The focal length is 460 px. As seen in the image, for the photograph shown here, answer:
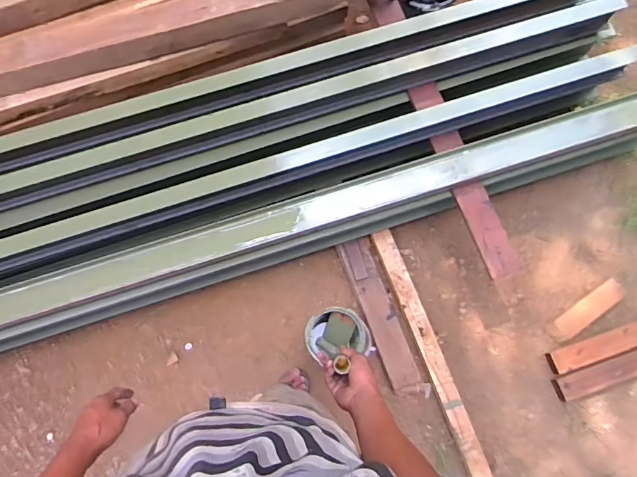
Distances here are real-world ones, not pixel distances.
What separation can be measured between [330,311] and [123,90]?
3.149ft

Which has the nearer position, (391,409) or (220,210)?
(391,409)

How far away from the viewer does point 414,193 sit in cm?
139.7

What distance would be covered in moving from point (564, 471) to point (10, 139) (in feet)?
6.742

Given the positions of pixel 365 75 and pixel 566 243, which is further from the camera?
pixel 566 243

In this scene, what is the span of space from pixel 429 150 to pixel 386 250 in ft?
1.147

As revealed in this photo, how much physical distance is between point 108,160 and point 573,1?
1630 mm

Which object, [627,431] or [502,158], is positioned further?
[627,431]

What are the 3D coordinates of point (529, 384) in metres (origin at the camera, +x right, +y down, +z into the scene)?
(0.691, 0.479, 1.551)

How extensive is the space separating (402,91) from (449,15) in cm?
26.1

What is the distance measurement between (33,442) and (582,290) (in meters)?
1.846

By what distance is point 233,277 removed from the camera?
151.3 centimetres

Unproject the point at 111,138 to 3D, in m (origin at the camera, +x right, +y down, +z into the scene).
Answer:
(-0.711, -0.346, 1.563)

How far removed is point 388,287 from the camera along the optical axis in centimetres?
153.5

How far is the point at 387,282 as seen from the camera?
60.45 inches

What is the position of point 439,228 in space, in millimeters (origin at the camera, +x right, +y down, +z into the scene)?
(407, -34, 1582)

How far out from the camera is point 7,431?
1.402 metres

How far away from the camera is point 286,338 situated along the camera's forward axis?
4.929 feet

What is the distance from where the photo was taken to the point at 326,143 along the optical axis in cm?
151.3

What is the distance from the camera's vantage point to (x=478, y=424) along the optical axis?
5.012 ft

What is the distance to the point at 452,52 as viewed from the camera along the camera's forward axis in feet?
4.989
